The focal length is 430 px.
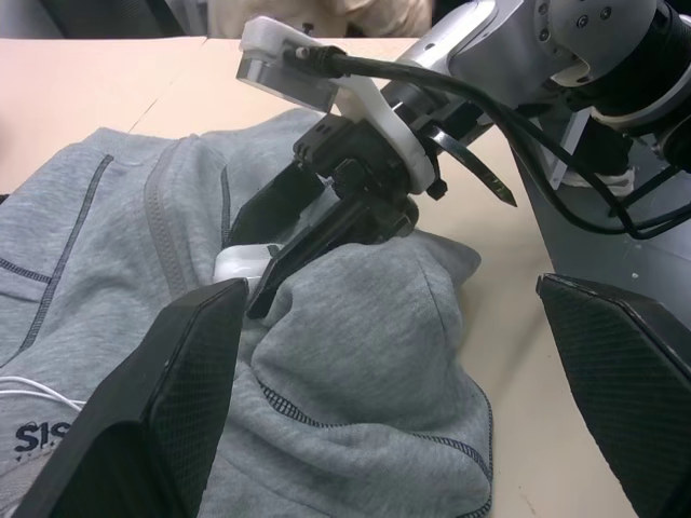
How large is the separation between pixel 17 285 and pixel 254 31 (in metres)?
0.194

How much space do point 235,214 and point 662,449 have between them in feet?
0.791

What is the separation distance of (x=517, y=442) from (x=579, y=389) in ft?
0.469

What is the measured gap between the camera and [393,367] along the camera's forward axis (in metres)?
0.177

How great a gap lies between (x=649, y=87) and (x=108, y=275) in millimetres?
300

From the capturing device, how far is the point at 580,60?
213 mm

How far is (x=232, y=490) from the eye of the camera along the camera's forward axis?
0.516 feet

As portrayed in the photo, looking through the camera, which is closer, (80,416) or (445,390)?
(80,416)

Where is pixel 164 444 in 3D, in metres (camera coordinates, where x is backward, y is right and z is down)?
(-0.060, -0.026, 0.026)

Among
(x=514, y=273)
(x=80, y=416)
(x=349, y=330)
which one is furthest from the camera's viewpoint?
(x=514, y=273)

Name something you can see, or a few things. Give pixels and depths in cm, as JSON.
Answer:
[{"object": "white earbud case", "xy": [239, 264], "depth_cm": 21.6}]

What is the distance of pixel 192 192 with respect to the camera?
0.267 meters

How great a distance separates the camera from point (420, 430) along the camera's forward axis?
0.179 meters

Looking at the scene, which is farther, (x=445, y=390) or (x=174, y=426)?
(x=445, y=390)

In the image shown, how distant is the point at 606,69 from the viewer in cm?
21.5

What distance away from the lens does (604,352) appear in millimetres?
77

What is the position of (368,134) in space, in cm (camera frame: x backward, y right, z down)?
(-20.1, 1.1, -6.0)

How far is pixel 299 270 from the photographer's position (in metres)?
0.180
